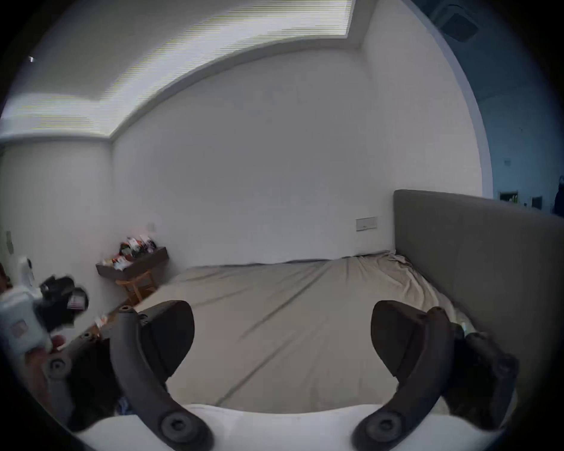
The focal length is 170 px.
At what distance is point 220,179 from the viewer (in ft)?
4.393

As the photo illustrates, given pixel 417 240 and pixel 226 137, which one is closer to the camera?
pixel 417 240

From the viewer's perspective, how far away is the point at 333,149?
1.152 metres

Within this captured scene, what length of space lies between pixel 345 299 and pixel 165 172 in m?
1.859

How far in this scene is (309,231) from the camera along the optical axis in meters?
1.327

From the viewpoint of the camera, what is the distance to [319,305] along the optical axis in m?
0.806

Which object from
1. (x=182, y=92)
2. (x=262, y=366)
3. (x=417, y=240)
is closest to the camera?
(x=262, y=366)

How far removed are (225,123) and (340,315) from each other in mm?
1580

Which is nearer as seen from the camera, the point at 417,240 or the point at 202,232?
the point at 417,240

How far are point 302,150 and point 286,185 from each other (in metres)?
0.294

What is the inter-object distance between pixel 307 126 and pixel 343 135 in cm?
28.3

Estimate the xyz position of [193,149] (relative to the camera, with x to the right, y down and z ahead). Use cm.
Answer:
(-80.1, -69.3, 131.1)

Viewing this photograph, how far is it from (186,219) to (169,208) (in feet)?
0.846

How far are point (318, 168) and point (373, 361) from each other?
120.0 cm

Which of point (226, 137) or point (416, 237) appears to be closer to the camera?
point (416, 237)

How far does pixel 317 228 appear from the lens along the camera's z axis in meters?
1.313

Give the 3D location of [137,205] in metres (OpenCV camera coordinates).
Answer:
(-1.735, -0.238, 1.551)

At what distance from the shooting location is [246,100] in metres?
1.152

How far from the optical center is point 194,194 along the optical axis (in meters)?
1.405

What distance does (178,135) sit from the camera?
1.297 meters

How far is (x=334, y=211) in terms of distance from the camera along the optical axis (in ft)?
4.137

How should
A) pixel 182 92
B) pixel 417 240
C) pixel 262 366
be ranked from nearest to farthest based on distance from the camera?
pixel 262 366 < pixel 417 240 < pixel 182 92

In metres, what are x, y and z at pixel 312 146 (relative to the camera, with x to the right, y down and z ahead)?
(0.227, -0.589, 1.174)
